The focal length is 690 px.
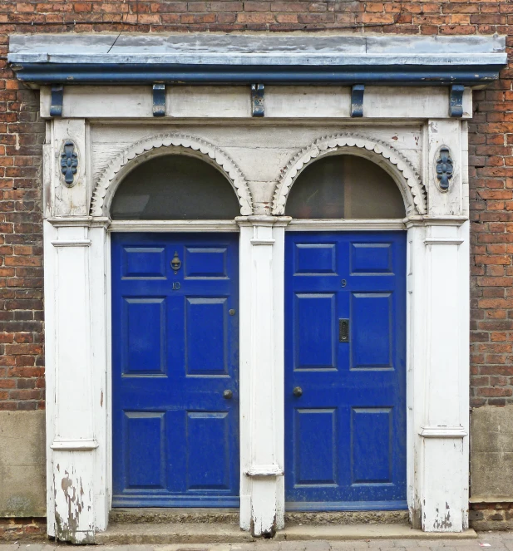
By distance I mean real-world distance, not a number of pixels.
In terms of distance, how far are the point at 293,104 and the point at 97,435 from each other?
2.97 meters

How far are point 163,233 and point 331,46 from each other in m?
1.95

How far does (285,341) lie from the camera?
5.57 m

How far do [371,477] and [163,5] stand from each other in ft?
13.5

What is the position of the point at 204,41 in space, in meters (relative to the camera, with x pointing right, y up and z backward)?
(-0.40, 1.79, -5.29)

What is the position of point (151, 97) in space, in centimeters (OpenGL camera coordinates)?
(-80, 137, -530)

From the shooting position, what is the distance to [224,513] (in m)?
5.54

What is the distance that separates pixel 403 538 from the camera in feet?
17.5

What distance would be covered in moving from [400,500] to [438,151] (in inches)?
111

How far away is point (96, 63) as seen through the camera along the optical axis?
5117mm

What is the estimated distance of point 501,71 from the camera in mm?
5465

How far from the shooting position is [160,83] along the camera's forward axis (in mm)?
5227

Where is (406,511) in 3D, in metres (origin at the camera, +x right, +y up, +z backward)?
(1.21, -1.90, -5.55)

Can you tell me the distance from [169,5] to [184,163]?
1.23 metres

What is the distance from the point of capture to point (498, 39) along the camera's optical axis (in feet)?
17.6

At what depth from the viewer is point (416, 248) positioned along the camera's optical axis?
544 centimetres

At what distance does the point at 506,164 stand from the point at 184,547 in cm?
390

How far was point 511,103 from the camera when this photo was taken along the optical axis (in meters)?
5.48
